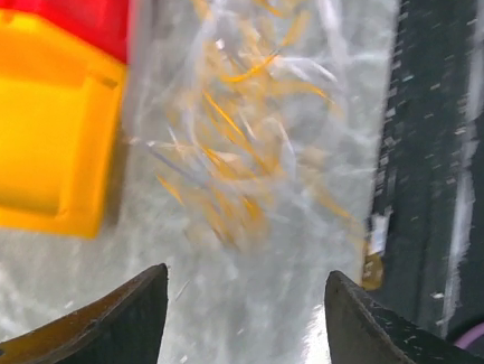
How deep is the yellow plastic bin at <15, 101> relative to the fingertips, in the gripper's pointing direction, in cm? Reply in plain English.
Roughly 19.1 cm.
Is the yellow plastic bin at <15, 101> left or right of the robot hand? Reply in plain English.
Left!
